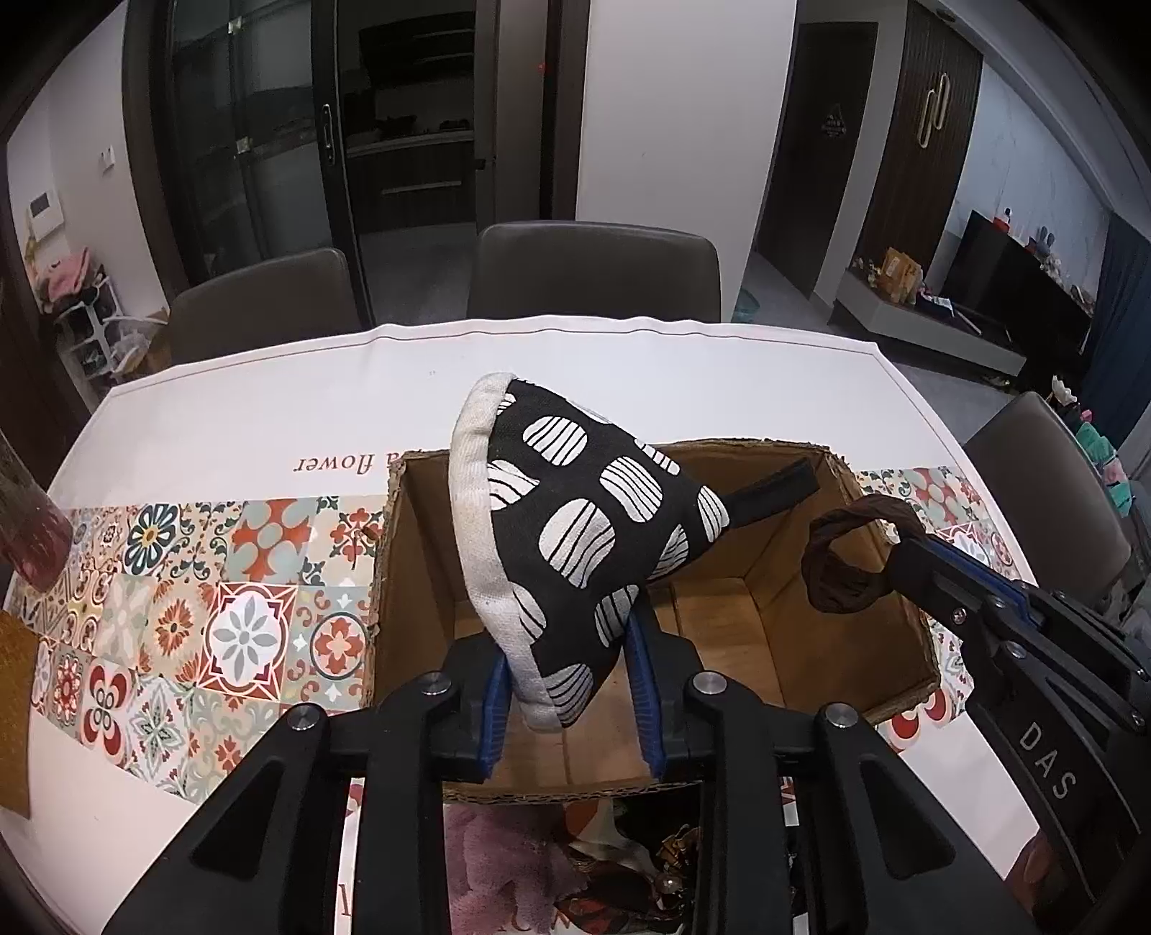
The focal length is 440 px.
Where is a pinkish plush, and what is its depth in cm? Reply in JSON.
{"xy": [488, 864], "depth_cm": 16.2}
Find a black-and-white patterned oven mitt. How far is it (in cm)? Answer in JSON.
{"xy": [577, 547], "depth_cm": 9.7}
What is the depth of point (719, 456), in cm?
21.9
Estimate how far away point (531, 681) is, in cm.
8.9
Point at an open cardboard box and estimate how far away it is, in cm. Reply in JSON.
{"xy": [402, 574], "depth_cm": 18.4}
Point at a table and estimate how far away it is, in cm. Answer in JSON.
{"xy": [287, 389], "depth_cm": 47.2}
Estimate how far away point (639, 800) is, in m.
0.213
